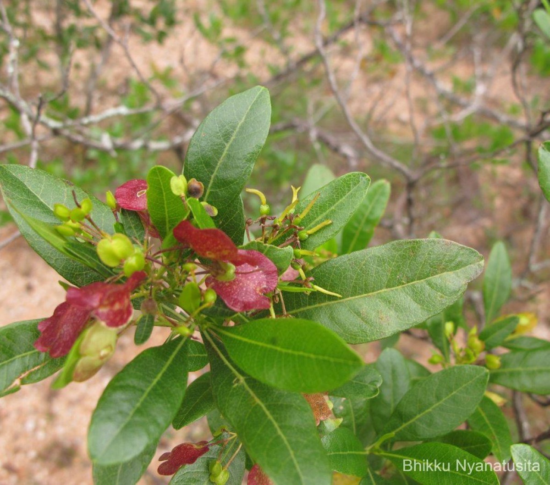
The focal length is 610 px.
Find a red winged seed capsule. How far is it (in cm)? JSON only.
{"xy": [181, 457], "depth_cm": 21.1}
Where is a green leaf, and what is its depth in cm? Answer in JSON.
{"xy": [387, 287], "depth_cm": 19.4}
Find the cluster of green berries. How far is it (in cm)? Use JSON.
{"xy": [121, 253], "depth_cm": 17.4}
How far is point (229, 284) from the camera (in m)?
0.18
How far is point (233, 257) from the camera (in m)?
0.18
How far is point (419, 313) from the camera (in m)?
0.19
